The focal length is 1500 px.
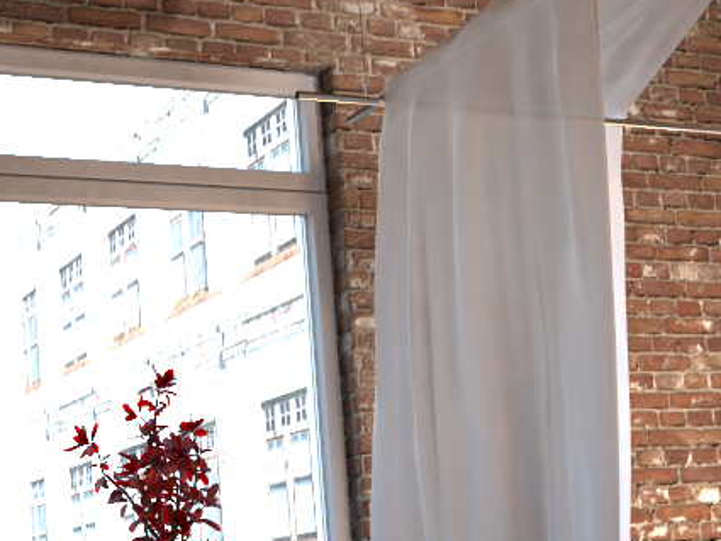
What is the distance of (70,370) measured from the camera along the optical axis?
440 cm

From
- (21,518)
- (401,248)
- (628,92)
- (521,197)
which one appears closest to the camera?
(521,197)

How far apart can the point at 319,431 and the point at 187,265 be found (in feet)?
2.23

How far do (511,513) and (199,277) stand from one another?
1.98m

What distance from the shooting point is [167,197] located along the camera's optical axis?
4.65 m

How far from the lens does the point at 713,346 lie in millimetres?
5486

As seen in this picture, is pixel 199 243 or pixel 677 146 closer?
pixel 199 243

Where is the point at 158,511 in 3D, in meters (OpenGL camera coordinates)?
(-0.56, -0.67, -4.10)

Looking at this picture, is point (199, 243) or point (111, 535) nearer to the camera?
point (111, 535)

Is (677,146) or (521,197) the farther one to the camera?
(677,146)

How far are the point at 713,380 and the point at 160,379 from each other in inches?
86.0

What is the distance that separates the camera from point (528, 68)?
2.92m

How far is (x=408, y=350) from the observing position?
10.5ft

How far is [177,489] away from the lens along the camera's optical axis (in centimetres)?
412

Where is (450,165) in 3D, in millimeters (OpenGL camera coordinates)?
(183, 215, -3141)

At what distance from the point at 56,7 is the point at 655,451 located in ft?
8.27

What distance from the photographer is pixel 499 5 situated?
3063mm

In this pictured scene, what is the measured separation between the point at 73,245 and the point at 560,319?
2.09 meters

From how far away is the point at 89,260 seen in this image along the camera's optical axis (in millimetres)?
4507

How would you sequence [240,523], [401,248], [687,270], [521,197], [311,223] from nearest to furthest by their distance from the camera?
[521,197], [401,248], [240,523], [311,223], [687,270]

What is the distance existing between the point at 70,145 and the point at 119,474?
42.1 inches

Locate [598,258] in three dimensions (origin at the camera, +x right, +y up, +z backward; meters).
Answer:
(0.42, 0.02, -2.70)

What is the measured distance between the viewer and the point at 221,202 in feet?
15.6
